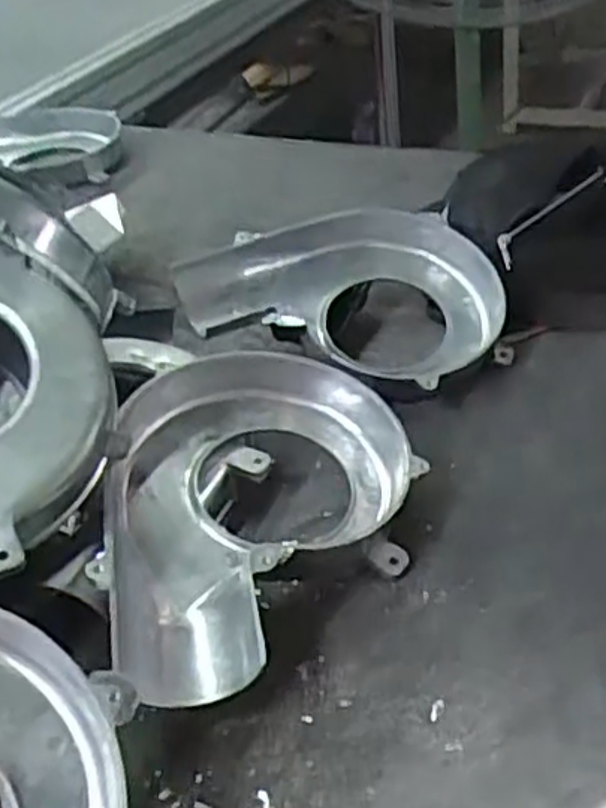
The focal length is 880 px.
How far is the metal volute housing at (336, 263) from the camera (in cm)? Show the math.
Edge pixels: (176, 267), (496, 341)
Actual size ≈ 22.4 cm
Apparent size = √((496 − 176)² + (341 − 267)²) = 328 px
Depth = focal length × actual size / apparent size = 880 × 22.4 / 328 = 60.1 cm
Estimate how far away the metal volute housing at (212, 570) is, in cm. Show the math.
Edge pixels: (218, 353), (216, 702)
Actual size ≈ 17.5 cm
Apparent size = √((218 − 216)² + (702 − 353)²) = 349 px
Depth = focal length × actual size / apparent size = 880 × 17.5 / 349 = 44.1 cm
